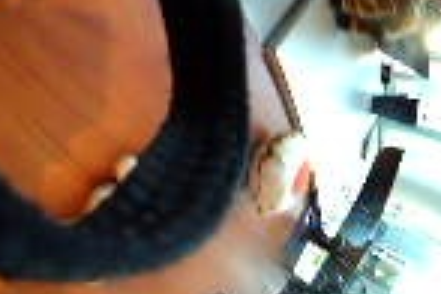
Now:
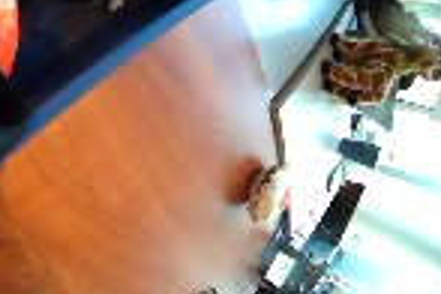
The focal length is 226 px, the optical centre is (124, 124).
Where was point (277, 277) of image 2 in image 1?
[306, 272]
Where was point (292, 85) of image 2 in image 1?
[290, 20]
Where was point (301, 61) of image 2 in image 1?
out of view
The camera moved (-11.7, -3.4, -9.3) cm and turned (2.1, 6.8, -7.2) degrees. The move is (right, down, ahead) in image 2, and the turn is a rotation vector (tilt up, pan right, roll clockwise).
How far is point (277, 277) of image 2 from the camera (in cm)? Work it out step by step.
Match in image 1: (306, 272)
Lens distortion: too large to triangulate
Depth by eye ≈ 52.4 cm
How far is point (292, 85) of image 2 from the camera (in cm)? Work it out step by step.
Match in image 1: (290, 20)
Lens distortion: too large to triangulate
Depth by eye ≈ 39.7 cm
